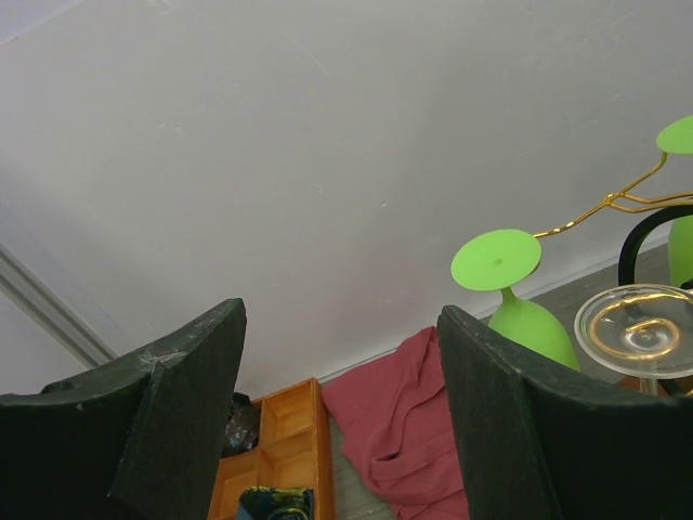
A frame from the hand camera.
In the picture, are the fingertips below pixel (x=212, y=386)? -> no
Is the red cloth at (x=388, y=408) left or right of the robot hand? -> right
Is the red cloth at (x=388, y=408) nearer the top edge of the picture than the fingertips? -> no
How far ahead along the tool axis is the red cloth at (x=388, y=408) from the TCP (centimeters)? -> 12.4
